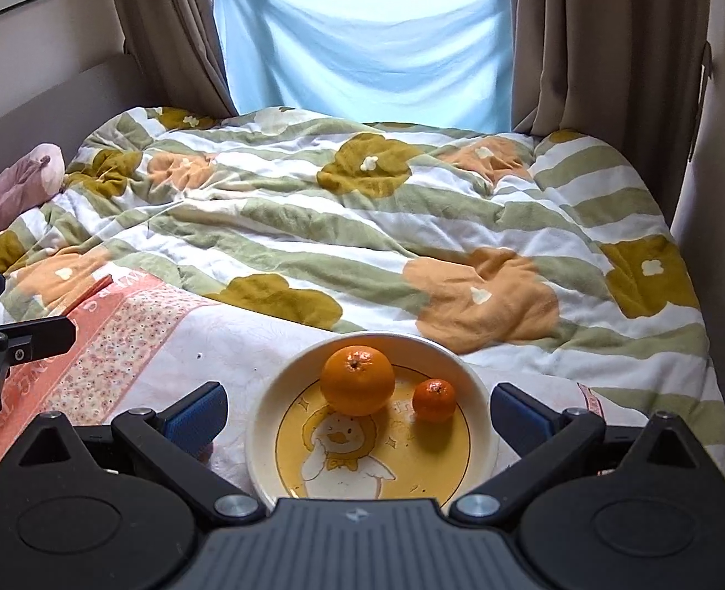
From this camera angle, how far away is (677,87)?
0.811 meters

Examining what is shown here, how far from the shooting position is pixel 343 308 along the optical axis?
2.256ft

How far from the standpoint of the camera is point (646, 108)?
90.2 cm

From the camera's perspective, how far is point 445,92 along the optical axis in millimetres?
1305

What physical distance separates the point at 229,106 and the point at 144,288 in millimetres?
1258

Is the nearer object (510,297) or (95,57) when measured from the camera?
(510,297)

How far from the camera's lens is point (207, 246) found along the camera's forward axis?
886 millimetres

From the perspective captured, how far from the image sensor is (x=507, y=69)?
117.7 cm

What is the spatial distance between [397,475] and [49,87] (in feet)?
5.525

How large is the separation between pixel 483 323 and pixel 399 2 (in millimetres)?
1151

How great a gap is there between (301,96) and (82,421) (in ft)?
4.776

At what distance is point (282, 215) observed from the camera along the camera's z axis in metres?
0.884

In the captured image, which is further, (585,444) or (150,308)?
(150,308)

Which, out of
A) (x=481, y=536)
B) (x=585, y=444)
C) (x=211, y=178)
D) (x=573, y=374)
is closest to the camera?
(x=481, y=536)

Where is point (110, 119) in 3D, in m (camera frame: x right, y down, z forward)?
(-0.971, -0.676, 1.266)

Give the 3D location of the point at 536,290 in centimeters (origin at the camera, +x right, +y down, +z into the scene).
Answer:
(29.3, -0.7, 65.2)

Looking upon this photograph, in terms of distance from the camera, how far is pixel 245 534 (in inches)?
1.98
